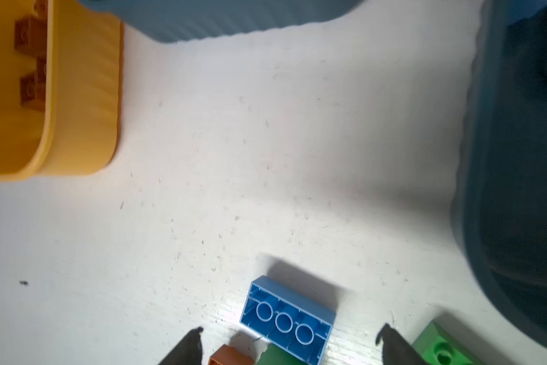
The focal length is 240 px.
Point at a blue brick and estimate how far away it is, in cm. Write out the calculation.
Location: (295, 322)
Edge pixels: (247, 297), (327, 342)
Span in the image = sqrt((327 - 247)^2 + (342 - 297)^2) = 92 px
Physical span: about 6.3 cm
Depth = focal length * physical span / span in the image = 240 * 6.3 / 92 = 16.4 cm
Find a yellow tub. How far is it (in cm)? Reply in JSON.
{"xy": [10, 142], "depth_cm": 27.5}
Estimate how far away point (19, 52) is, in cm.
28.0
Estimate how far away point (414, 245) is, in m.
0.165
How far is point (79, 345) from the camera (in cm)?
27.0
